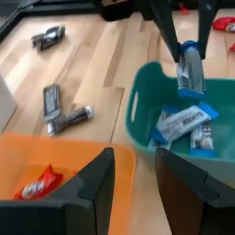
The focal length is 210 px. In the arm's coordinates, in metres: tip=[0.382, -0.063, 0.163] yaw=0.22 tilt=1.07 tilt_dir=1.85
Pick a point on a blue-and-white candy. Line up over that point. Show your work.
Blue-and-white candy: at (190, 72)
Going straight down, the gripper lands at: (141, 233)
Error right in the image ≈ 0.053 m
Error up in the image ≈ 0.095 m
Image right, in the arm's axes = (cos(yaw), sin(yaw)) = (cos(0.22), sin(0.22)) = (0.976, 0.218)
Image up, in the arm's axes = (-sin(yaw), cos(yaw)) = (-0.218, 0.976)
Move = error right × image right + error up × image up = 0.053 × (0.976, 0.218) + 0.095 × (-0.218, 0.976) = (0.031, 0.104) m
New position = tip + move = (0.382, -0.063) + (0.031, 0.104) = (0.413, 0.041) m
Length of the move = √(0.031² + 0.104²) = 0.109 m
Lined up before moving (within 0.02 m)? 0.109 ≥ 0.02, so no
